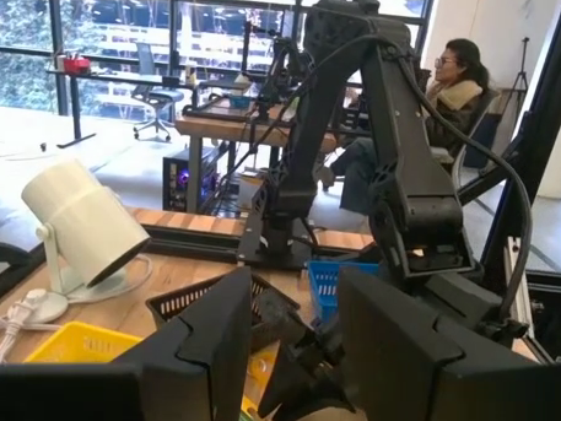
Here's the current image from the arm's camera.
### Is the point at (158, 189) more than 5 feet from where the picture was taken?
yes

### Is the point at (528, 15) more than 20 feet from where the picture was taken?
no

### Is the point at (334, 142) more than 14 feet from where the picture was taken?
no

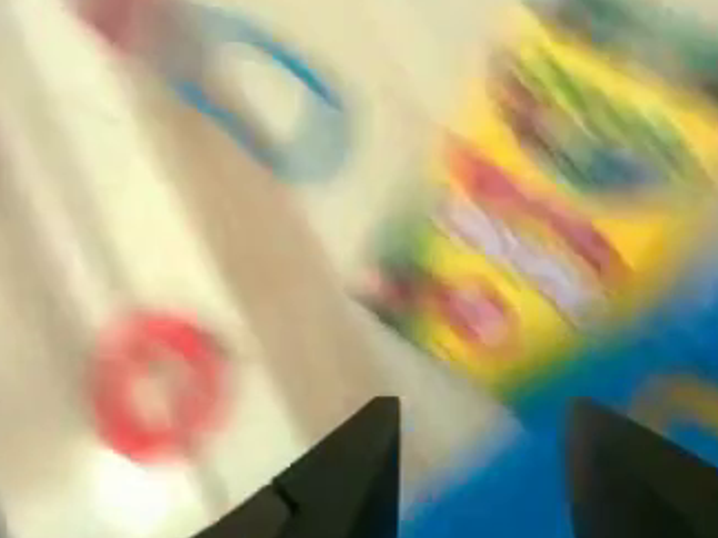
### Is the point at (289, 337) more than 0.3 feet from where the picture was taken?
yes

### Is the point at (315, 505) more than 0.1 feet from where the picture was taken?
yes

### Is the point at (289, 505) more than 0.093 feet from where the picture was taken?
yes

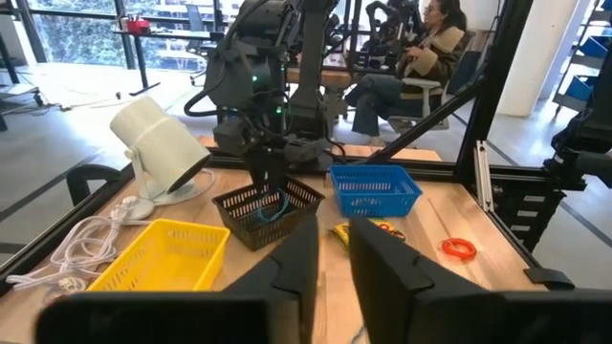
### Is the point at (142, 37) more than 20 feet from where the picture was taken?
no

### Is the point at (38, 43) more than 8 feet from where the picture was taken?
yes

### Is the point at (23, 305) more than 3 feet from where the picture was taken?
no

